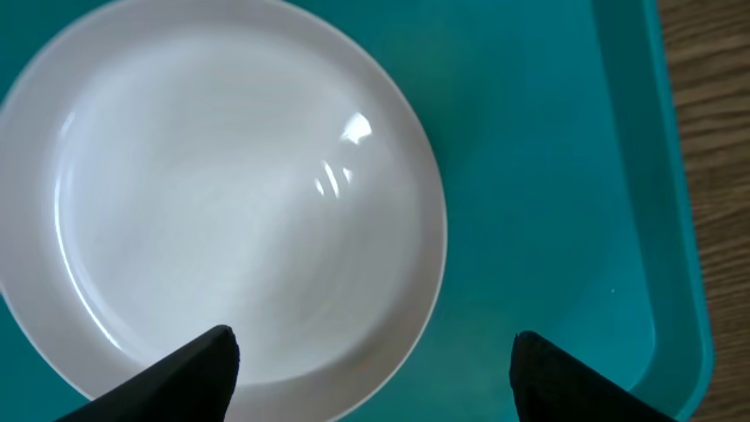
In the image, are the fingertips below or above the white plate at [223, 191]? below
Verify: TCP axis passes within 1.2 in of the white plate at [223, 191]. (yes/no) no
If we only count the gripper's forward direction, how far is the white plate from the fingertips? 3.3 in
